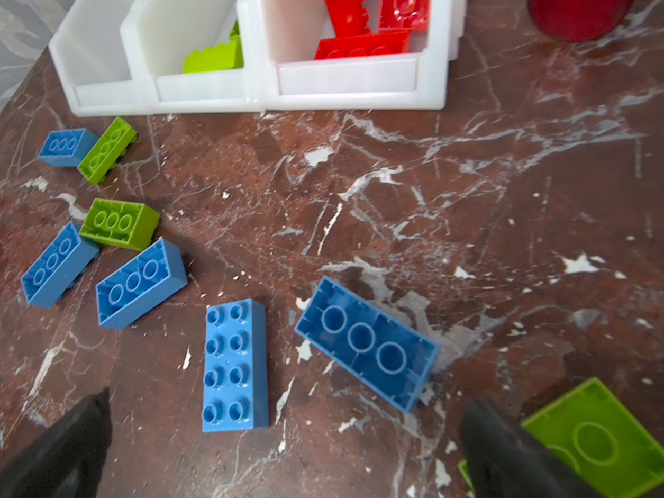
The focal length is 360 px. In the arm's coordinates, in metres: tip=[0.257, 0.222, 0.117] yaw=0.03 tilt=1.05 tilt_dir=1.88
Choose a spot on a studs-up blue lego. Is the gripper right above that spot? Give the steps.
Studs-up blue lego: at (235, 389)
Going straight down, the gripper lands at: (370, 417)
Gap right in the image ~ -0.067 m
Gap up in the image ~ 0.013 m
Image right, in the arm's axes = (cos(yaw), sin(yaw)) = (cos(0.03), sin(0.03)) = (1.000, 0.030)
Image up, in the arm's axes = (-sin(yaw), cos(yaw)) = (-0.030, 1.000)
Move = gap right * image right + gap up * image up = -0.067 * (1.000, 0.030) + 0.013 * (-0.030, 1.000) = (-0.067, 0.011) m
Goal = tip + move = (0.257, 0.222) + (-0.067, 0.011) = (0.190, 0.233) m
Distance to move = sqrt((-0.067)**2 + 0.011**2) = 0.068 m
Lined up (within 0.02 m)? 0.068 >= 0.02, so no
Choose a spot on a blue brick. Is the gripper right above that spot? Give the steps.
Blue brick: at (383, 352)
Going straight down, the gripper lands at: (370, 417)
Gap right in the image ~ 0.015 m
Gap up in the image ~ 0.026 m
Image right, in the arm's axes = (cos(yaw), sin(yaw)) = (cos(0.03), sin(0.03)) = (1.000, 0.030)
Image up, in the arm's axes = (-sin(yaw), cos(yaw)) = (-0.030, 1.000)
Move = gap right * image right + gap up * image up = 0.015 * (1.000, 0.030) + 0.026 * (-0.030, 1.000) = (0.014, 0.026) m
Goal = tip + move = (0.257, 0.222) + (0.014, 0.026) = (0.271, 0.248) m
Distance to move = sqrt(0.014**2 + 0.026**2) = 0.030 m
Lined up (within 0.02 m)? 0.030 >= 0.02, so no
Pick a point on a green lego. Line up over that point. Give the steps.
Green lego: at (119, 136)
Going straight down, the gripper lands at: (370, 417)
Gap right in the image ~ -0.215 m
Gap up in the image ~ 0.233 m
Image right, in the arm's axes = (cos(yaw), sin(yaw)) = (cos(0.03), sin(0.03)) = (1.000, 0.030)
Image up, in the arm's axes = (-sin(yaw), cos(yaw)) = (-0.030, 1.000)
Move = gap right * image right + gap up * image up = -0.215 * (1.000, 0.030) + 0.233 * (-0.030, 1.000) = (-0.222, 0.227) m
Goal = tip + move = (0.257, 0.222) + (-0.222, 0.227) = (0.035, 0.449) m
Distance to move = sqrt((-0.222)**2 + 0.227**2) = 0.318 m
Lined up already (within 0.02 m)? 0.318 >= 0.02, so no
